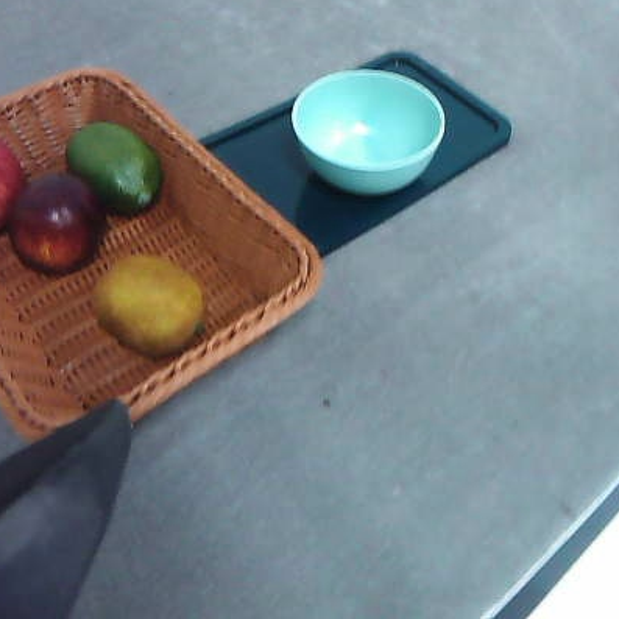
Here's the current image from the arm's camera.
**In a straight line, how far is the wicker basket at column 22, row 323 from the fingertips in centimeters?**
42.0 cm

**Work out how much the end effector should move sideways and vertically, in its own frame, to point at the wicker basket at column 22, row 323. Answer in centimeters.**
24.3 cm to the left, 13.9 cm down

